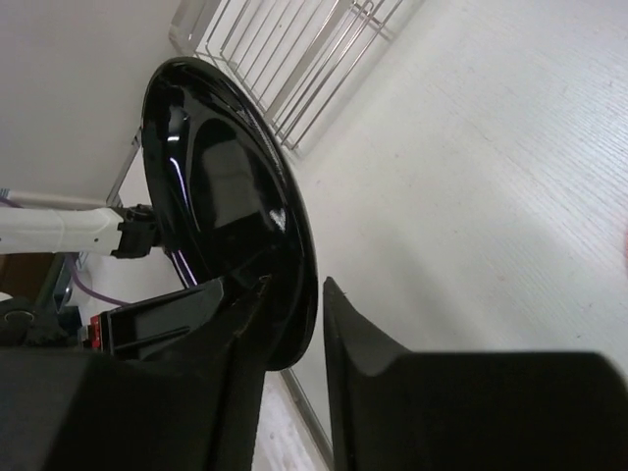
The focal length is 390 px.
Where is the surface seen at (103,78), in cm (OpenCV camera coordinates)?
(-42.5, -32.7, 76.6)

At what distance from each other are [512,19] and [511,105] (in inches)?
3.45

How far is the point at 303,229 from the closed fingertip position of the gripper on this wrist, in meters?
0.02

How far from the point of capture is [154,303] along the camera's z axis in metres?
0.24

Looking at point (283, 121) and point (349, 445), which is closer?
point (349, 445)

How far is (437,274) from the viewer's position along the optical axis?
0.41 metres

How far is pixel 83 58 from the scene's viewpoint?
2.361ft

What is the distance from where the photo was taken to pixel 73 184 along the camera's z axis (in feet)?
2.99

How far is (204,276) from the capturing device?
229mm

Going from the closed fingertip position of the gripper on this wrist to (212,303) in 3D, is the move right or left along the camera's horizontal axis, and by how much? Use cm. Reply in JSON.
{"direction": "left", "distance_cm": 5.2}

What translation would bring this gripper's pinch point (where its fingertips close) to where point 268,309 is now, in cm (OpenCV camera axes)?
(-1.0, 0.8, -1.3)

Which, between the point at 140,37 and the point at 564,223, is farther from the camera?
the point at 140,37

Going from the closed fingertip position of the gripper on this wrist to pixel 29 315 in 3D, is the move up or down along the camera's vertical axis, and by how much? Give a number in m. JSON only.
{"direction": "down", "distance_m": 0.042}

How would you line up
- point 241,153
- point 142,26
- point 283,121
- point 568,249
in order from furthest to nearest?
point 142,26 > point 283,121 > point 568,249 > point 241,153

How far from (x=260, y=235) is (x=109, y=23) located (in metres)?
0.74

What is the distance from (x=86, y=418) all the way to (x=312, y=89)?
0.56m

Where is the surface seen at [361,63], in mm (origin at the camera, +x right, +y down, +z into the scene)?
(61, -231, 496)

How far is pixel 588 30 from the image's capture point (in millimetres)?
336

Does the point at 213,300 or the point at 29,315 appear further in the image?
the point at 29,315

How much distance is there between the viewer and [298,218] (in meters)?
0.15

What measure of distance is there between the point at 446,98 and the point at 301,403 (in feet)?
1.39

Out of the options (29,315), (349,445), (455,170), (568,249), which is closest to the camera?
(349,445)

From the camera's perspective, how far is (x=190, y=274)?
0.24 meters

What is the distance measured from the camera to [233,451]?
0.267 ft

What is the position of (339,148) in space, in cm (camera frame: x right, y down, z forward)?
(3.3, -12.3, 51.2)

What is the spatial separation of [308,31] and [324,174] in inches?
8.67

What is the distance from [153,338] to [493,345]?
1.008 feet
